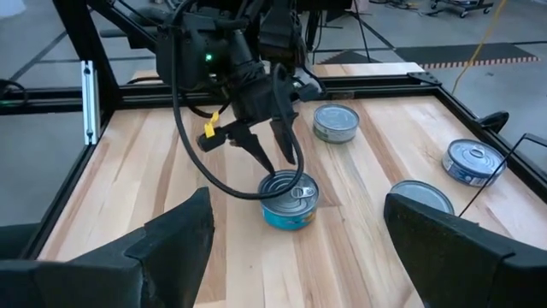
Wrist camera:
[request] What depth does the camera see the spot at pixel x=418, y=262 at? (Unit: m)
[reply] 0.087 m
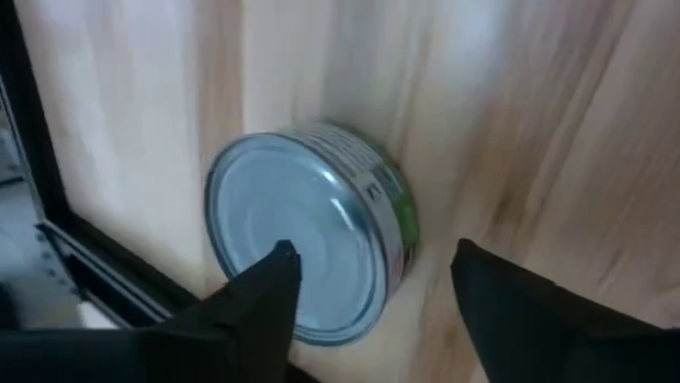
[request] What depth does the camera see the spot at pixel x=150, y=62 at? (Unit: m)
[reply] 0.186 m
